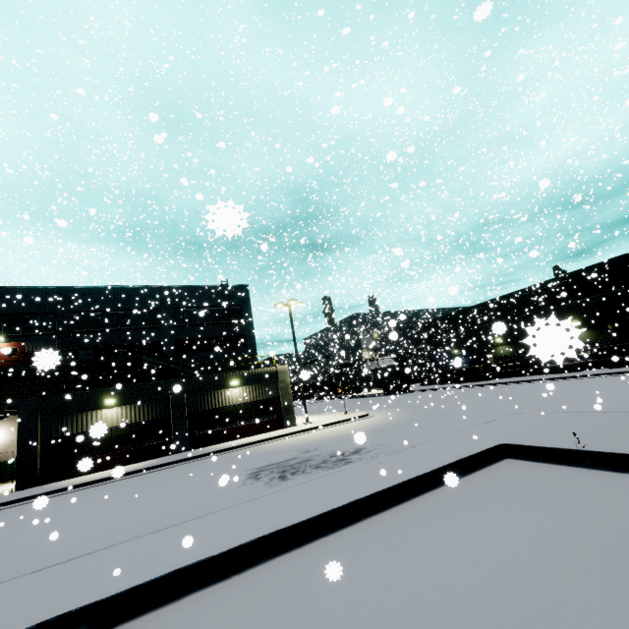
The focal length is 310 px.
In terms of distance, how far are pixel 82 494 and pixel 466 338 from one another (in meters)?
41.4

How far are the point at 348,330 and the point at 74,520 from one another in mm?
54890

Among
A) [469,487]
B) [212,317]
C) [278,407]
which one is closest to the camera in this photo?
[469,487]

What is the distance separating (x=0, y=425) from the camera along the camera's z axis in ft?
77.7

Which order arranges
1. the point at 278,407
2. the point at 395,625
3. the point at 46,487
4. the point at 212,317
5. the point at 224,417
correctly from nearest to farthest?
the point at 395,625 < the point at 46,487 < the point at 224,417 < the point at 278,407 < the point at 212,317

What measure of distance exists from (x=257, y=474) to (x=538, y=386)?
77.2ft

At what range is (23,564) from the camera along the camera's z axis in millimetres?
7836

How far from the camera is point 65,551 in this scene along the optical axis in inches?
322

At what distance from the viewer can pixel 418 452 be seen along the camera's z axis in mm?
10758

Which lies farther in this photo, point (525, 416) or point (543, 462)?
point (525, 416)

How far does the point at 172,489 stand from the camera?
12.7m

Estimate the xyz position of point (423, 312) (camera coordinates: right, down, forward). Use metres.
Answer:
(22.23, -0.50, 64.38)

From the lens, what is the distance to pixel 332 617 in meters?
4.54

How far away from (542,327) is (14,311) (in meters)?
35.5

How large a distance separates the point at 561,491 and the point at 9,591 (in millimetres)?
11591

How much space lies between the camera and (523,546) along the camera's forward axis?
5.39 meters

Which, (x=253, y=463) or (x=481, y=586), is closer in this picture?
(x=481, y=586)

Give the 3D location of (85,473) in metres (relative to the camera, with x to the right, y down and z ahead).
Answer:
(-13.78, 9.57, 18.97)

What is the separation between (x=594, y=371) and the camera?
26.8 m

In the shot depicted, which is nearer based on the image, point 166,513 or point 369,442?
point 166,513

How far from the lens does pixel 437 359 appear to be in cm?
5662

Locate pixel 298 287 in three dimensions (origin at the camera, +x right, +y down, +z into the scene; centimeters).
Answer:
(-30, -50, 581)

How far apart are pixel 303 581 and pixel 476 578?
9.29 ft
